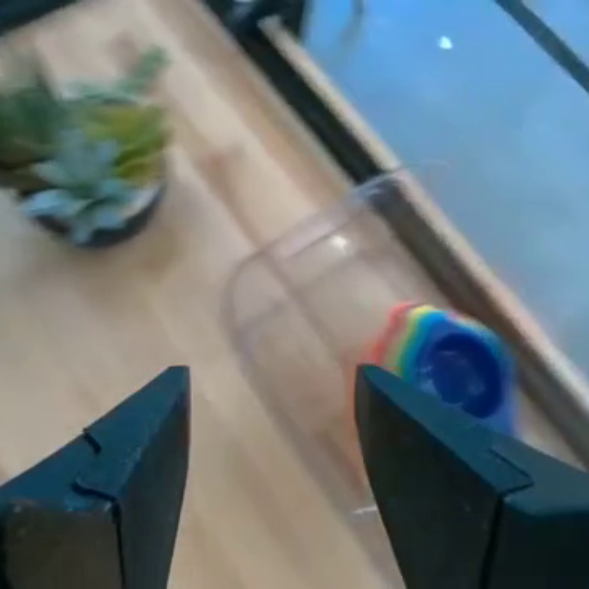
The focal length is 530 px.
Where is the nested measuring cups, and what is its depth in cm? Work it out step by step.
Position in the image: (447, 364)
Endpoints: (388, 325), (510, 387)
Apparent span = √((510 − 388)² + (387 − 325)²) = 137 px
Actual span ≈ 7.4 cm
Distance = focal length × actual span ÷ apparent span = 530 × 7.4 ÷ 137 = 28.6 cm
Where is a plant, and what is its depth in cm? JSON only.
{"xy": [72, 139], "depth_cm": 29.8}
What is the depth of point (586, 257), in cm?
140.4
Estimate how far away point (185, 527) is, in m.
0.33
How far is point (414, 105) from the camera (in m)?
1.53
